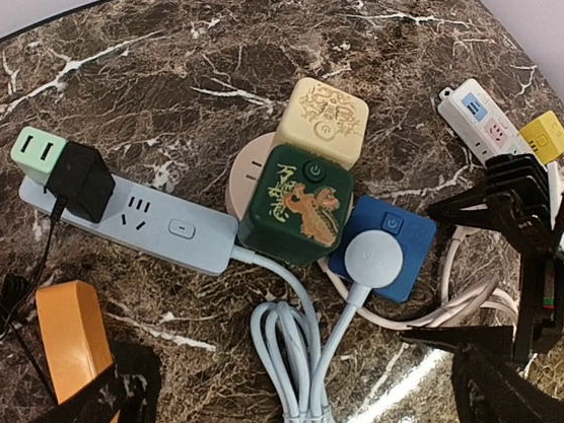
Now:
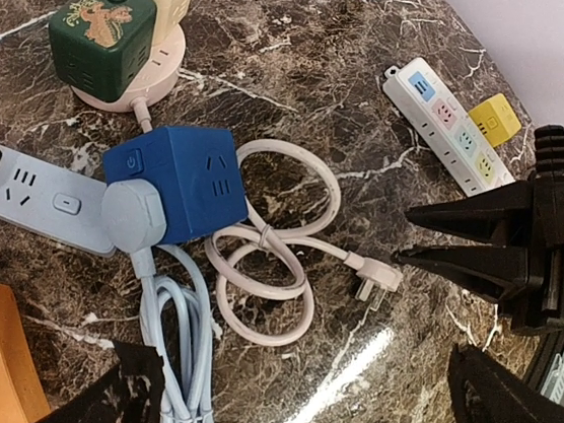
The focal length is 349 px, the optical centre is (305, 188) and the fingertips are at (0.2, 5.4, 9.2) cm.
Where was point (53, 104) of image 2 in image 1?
[134, 126]
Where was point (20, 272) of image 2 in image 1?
[104, 274]
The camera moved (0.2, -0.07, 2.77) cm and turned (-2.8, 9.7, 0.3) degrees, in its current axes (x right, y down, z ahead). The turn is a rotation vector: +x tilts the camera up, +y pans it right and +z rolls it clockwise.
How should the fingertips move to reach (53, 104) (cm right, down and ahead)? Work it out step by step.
Same point in image 1: (134, 126)
Lens distortion: too large to triangulate
Depth by eye ≈ 21.8 cm
Right of the camera ≈ -19.7 cm
Down from the camera ≈ -6.5 cm
From the fingertips = (right, down, depth) - fingertips = (-19.7, -6.5, 21.8) - (0.2, 5.4, 9.2) = (-19.9, -11.9, 12.6) cm
Would closing now pinch that exact spot? no
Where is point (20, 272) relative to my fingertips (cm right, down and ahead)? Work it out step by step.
Same point in image 1: (104, 274)
Lens distortion: too large to triangulate
Depth by eye ≈ 17.3 cm
Right of the camera ≈ -18.9 cm
Down from the camera ≈ 5.6 cm
From the fingertips = (right, down, depth) - fingertips = (-18.9, 5.6, 17.3) - (0.2, 5.4, 9.2) = (-19.1, 0.2, 8.1) cm
Would closing now pinch that exact spot? no
